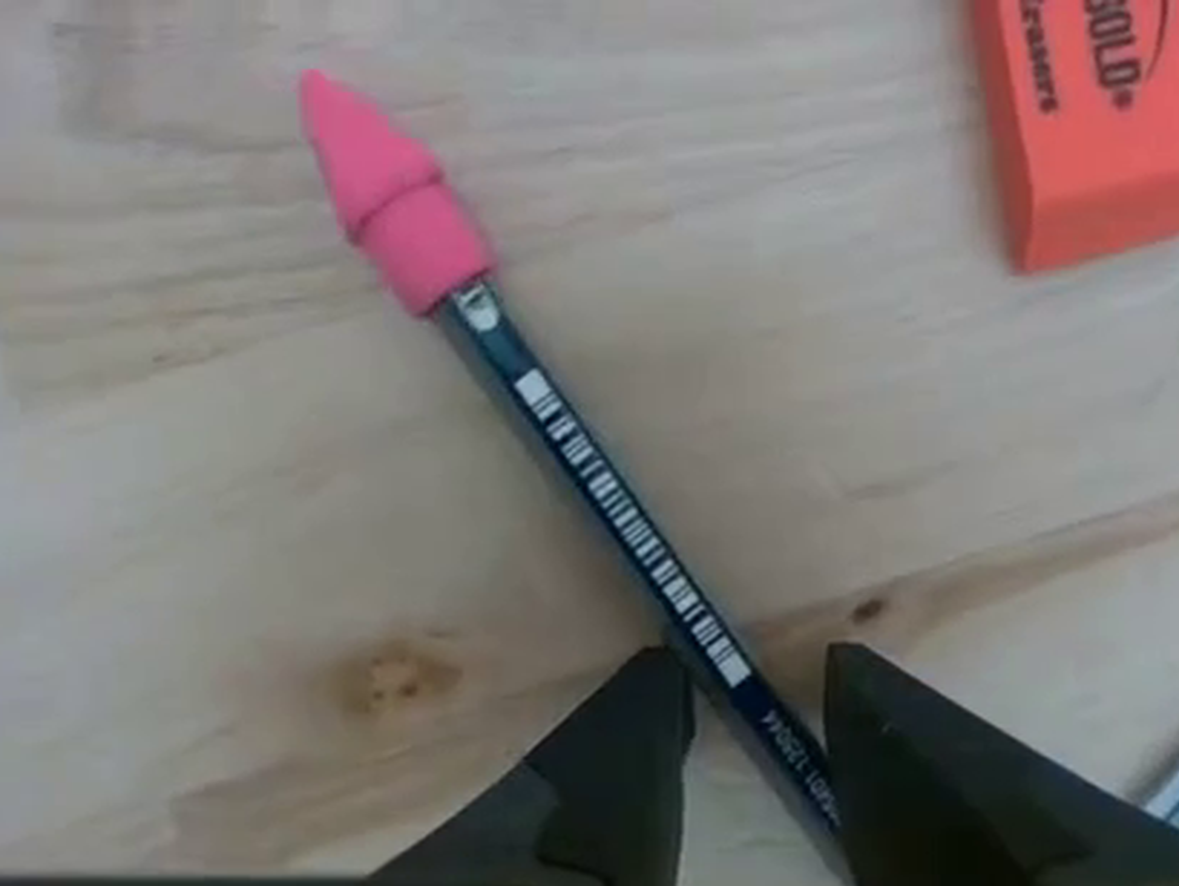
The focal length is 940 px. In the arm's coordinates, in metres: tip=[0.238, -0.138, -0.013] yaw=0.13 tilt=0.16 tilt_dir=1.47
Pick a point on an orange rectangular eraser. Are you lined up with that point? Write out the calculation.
Orange rectangular eraser: at (1097, 122)
Going straight down, the gripper lands at: (757, 688)
Error right in the image ~ 0.034 m
Error up in the image ~ 0.063 m
Image right, in the arm's axes = (cos(yaw), sin(yaw)) = (cos(0.13), sin(0.13)) = (0.992, 0.130)
Image up, in the arm's axes = (-sin(yaw), cos(yaw)) = (-0.130, 0.992)
Move = error right * image right + error up * image up = 0.034 * (0.992, 0.130) + 0.063 * (-0.130, 0.992) = (0.026, 0.067) m
Goal = tip + move = (0.238, -0.138) + (0.026, 0.067) = (0.264, -0.071) m
Length of the move = sqrt(0.026**2 + 0.067**2) = 0.072 m
Lined up (within 0.02 m)? 0.072 >= 0.02, so no
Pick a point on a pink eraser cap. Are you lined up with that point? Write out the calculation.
Pink eraser cap: at (415, 234)
Going straight down, the gripper lands at: (757, 688)
Error right in the image ~ -0.037 m
Error up in the image ~ 0.051 m
Image right, in the arm's axes = (cos(yaw), sin(yaw)) = (cos(0.13), sin(0.13)) = (0.992, 0.130)
Image up, in the arm's axes = (-sin(yaw), cos(yaw)) = (-0.130, 0.992)
Move = error right * image right + error up * image up = -0.037 * (0.992, 0.130) + 0.051 * (-0.130, 0.992) = (-0.043, 0.046) m
Goal = tip + move = (0.238, -0.138) + (-0.043, 0.046) = (0.195, -0.092) m
Length of the move = sqrt((-0.043)**2 + 0.046**2) = 0.063 m
Lined up (within 0.02 m)? 0.063 >= 0.02, so no
